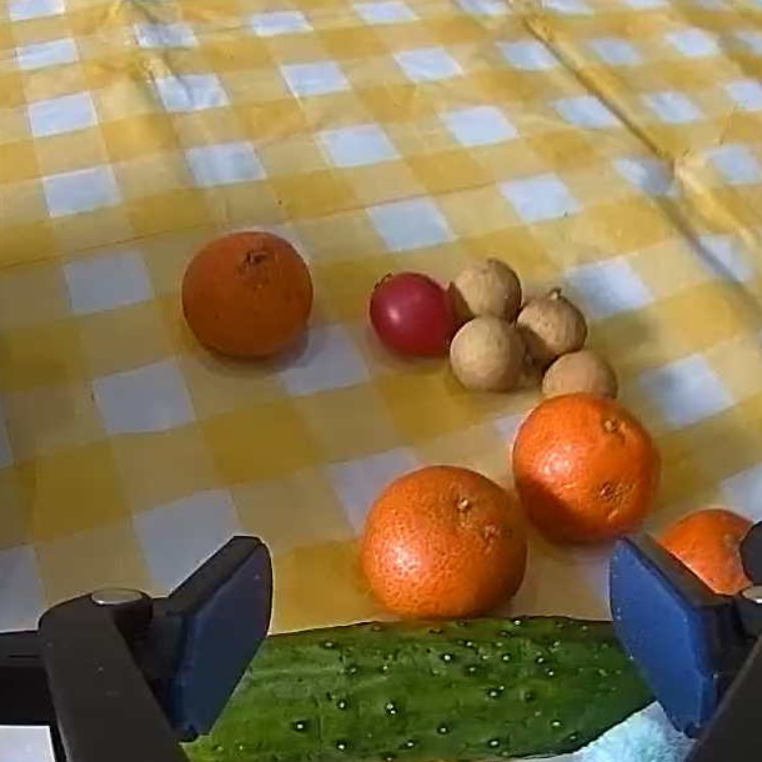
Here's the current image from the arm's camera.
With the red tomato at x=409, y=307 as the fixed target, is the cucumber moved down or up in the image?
Up

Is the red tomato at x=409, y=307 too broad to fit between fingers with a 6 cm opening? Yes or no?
No

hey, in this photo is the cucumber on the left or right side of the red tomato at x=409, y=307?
Right

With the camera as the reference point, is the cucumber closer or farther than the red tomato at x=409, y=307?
Closer

